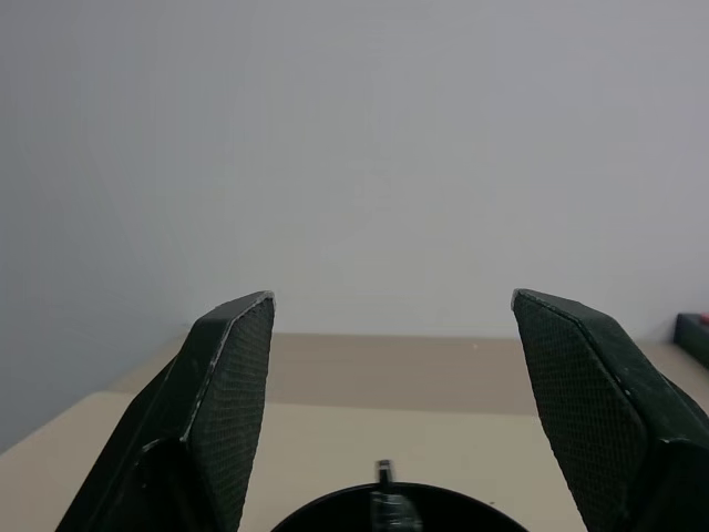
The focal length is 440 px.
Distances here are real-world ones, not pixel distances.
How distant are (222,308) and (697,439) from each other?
0.078 metres

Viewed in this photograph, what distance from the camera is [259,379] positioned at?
0.091 m

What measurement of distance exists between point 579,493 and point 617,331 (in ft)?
0.092

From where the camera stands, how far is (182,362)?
66mm

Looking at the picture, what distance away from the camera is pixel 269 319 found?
101 millimetres

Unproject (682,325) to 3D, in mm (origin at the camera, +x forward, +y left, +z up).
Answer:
(523, -399, -71)

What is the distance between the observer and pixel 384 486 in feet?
0.662

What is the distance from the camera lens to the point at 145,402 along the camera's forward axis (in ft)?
0.202

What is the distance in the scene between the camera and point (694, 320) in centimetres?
50.6

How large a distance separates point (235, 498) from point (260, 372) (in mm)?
26

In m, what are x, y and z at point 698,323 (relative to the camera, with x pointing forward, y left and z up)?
(0.498, -0.398, -0.065)

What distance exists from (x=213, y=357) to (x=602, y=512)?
64 mm

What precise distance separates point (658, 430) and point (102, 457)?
0.074 meters

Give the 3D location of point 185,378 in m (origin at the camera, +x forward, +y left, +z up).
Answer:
(0.063, 0.024, -0.016)

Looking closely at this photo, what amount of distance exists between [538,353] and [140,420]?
7.4 centimetres

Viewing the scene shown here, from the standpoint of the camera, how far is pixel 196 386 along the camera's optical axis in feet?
0.203

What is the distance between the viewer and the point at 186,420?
0.190 feet

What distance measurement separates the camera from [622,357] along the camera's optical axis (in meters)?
0.066
